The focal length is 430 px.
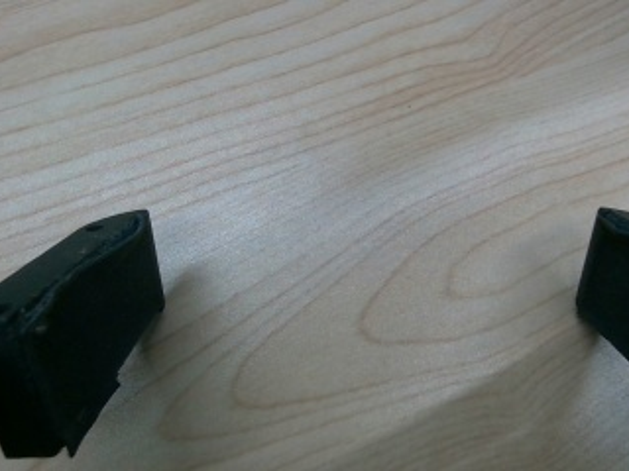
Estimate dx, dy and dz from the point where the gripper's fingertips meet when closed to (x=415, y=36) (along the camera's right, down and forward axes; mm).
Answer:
(13, -60, 10)

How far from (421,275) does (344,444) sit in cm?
3.9

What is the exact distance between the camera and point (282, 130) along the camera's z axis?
110 millimetres

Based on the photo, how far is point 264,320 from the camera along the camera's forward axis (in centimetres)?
9.3

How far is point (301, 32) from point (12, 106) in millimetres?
79

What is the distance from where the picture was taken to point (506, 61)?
11.7cm

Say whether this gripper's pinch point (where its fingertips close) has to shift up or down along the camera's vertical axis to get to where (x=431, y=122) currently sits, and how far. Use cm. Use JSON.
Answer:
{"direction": "up", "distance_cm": 3.2}

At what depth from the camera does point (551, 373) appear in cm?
8.6

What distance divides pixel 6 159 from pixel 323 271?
8.3 cm

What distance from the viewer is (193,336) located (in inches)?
3.61

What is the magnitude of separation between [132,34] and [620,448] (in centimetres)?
15.6

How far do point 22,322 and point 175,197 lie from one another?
5.5cm

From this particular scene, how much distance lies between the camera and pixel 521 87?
114 mm

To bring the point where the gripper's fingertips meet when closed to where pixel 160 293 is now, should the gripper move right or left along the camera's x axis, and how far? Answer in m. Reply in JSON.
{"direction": "left", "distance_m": 0.048}

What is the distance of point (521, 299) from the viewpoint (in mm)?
92

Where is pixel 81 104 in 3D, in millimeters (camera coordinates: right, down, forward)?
(-61, -34, 114)

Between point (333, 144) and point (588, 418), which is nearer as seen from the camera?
point (588, 418)

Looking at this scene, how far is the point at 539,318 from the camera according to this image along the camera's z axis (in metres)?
0.091

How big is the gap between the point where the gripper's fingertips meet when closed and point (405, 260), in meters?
0.015

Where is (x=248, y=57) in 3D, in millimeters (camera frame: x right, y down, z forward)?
(-18, -49, 119)

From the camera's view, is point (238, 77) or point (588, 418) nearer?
point (588, 418)

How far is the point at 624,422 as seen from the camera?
82mm

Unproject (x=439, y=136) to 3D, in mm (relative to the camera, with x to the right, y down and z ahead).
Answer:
(32, -26, 108)
